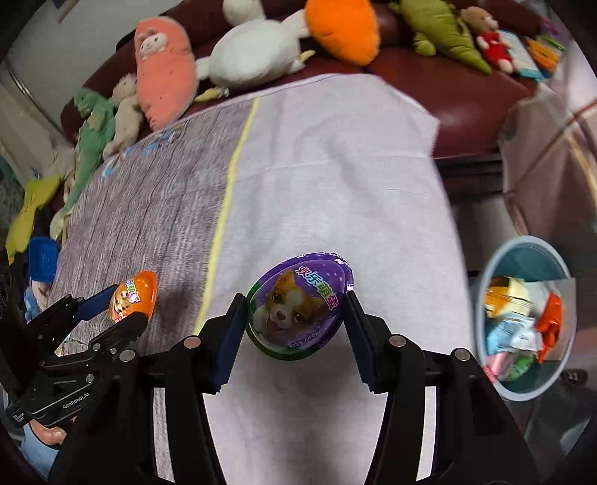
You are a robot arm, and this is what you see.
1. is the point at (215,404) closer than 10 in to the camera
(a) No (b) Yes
(b) Yes
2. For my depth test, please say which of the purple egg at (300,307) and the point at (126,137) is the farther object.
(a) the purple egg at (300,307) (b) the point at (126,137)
(b) the point at (126,137)
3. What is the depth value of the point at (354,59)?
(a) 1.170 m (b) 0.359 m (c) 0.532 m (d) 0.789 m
(c) 0.532 m
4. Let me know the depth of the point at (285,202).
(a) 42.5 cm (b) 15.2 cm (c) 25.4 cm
(c) 25.4 cm
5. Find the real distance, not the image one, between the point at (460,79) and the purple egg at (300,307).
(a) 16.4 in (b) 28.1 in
(b) 28.1 in
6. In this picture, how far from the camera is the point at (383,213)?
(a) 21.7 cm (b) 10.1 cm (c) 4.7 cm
(a) 21.7 cm
